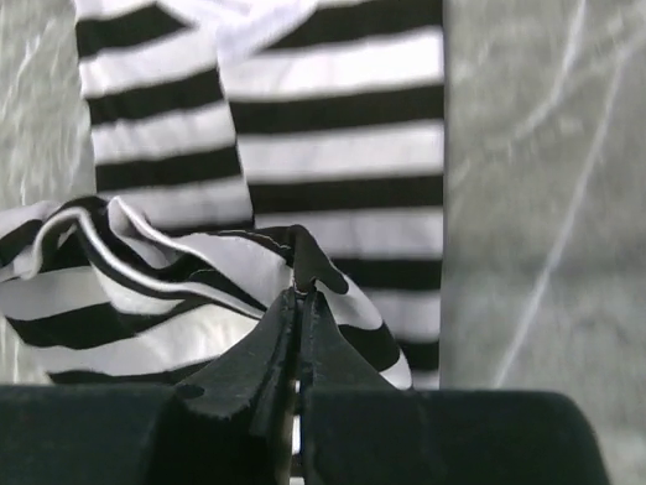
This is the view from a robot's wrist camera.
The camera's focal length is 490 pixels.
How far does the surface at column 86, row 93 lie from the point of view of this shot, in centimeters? Roughly 27.3 cm.
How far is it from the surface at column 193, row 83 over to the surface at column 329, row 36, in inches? Roughly 3.0 in.
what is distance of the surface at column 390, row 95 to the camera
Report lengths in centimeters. Roughly 22.1 cm.
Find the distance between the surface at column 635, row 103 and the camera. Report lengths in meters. Roughly 0.192 m.
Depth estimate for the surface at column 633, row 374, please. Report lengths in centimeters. Roughly 20.7 cm.
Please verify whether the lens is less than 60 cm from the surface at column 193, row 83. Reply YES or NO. YES.
